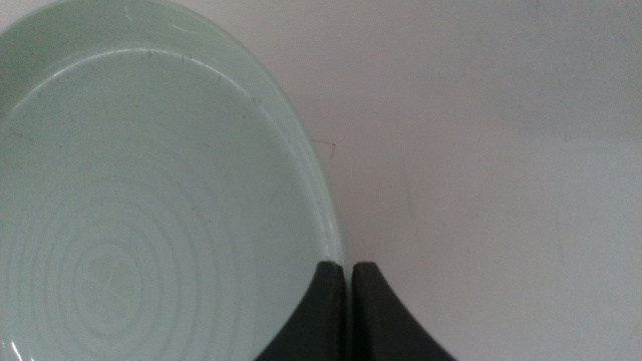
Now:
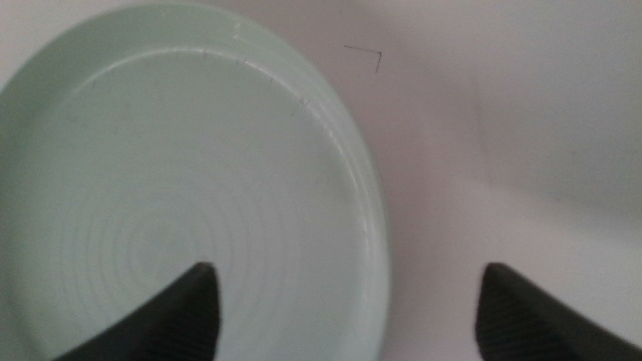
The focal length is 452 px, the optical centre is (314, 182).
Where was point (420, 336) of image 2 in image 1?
out of view
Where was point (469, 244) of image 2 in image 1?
[407, 294]
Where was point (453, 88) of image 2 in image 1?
[389, 173]
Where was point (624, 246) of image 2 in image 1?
[522, 292]
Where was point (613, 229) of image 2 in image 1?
[513, 279]
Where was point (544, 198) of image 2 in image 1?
[460, 256]
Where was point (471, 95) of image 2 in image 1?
[403, 178]
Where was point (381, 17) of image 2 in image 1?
[334, 121]
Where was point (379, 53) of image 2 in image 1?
[334, 148]
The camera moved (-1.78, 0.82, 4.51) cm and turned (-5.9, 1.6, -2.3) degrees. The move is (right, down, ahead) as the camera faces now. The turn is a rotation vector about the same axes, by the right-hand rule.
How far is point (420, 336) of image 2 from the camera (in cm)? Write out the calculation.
Same point in image 1: out of view, so can't triangulate
Depth by eye ≈ 14.6 cm
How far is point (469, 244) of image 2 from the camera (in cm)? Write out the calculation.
Same point in image 1: (407, 294)
Lens distortion: small
Corrected for the turn = (407, 294) rotated by (5.9, -1.6, 2.3) degrees = (389, 248)
Parallax in x = 389 − 469 = -80 px
Pixels from centre = 389 − 314 = 75 px
Depth = (focal length × move right − pixels from centre × move ahead) / parallax = (452 × (-1.78) − 75 × 4.51) / (-80) = (-804.56 − 338.25) / (-80) = -1142.81 / (-80) = 14.3 cm
